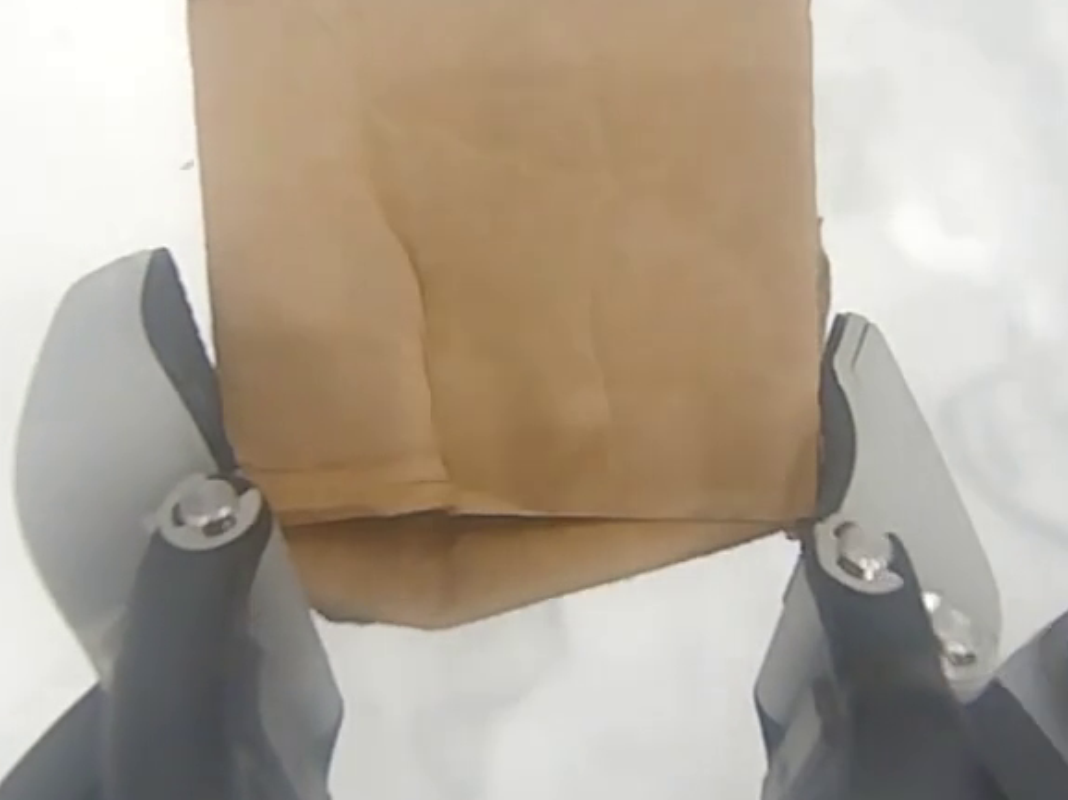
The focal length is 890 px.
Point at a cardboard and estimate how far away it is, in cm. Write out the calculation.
Pixel: (509, 159)
Opposite edges: (211, 280), (816, 230)
Span in pixels = √((816 - 211)² + (280 - 230)²) = 607 px
Actual span ≈ 7.6 cm
Distance = focal length · actual span / span in pixels = 890 · 7.6 / 607 = 11.1 cm
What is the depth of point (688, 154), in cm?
10.9
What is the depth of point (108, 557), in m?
0.09
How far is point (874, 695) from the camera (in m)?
0.08
